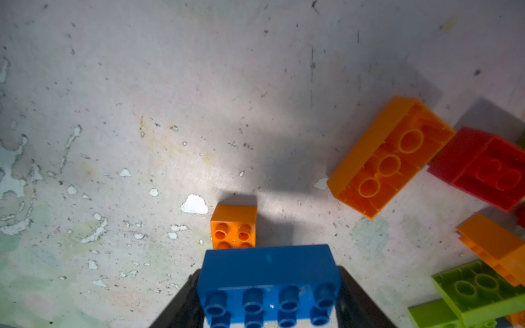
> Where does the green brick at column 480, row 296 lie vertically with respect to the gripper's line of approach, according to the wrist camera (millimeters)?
down by 72mm
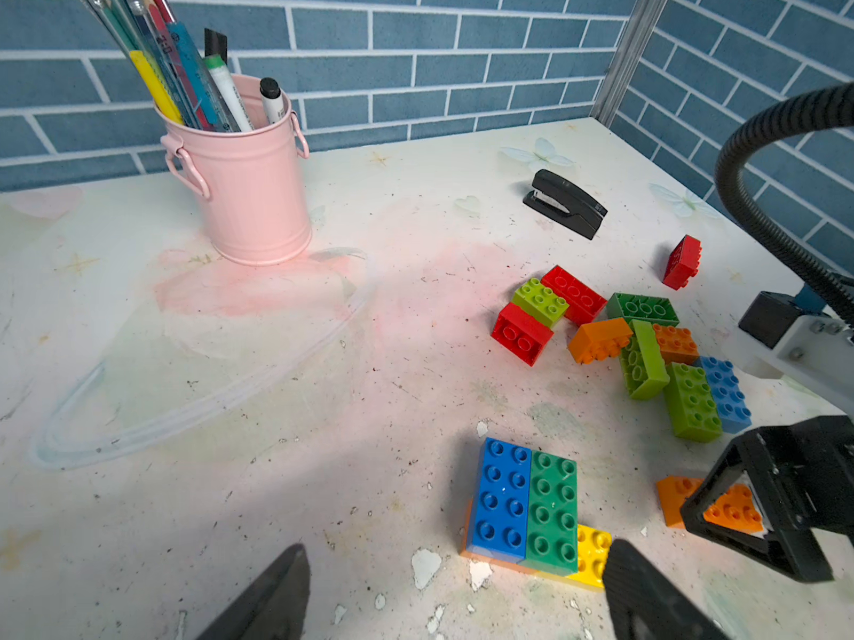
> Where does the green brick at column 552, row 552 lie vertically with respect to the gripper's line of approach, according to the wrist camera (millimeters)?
down by 111mm
